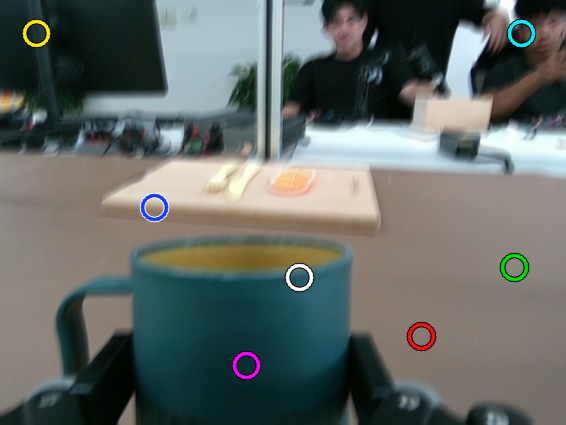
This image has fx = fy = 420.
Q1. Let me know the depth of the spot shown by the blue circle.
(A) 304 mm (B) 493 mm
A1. B

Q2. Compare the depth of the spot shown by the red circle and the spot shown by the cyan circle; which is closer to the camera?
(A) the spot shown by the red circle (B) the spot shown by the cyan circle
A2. A

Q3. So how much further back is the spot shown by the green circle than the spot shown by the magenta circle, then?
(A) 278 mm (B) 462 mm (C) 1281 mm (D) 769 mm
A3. A

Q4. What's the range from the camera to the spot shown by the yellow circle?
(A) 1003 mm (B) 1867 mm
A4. A

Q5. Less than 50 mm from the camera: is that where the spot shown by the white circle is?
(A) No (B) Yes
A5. A

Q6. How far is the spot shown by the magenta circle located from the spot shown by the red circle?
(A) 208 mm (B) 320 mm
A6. A

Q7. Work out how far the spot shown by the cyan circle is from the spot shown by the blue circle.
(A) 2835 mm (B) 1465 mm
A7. B

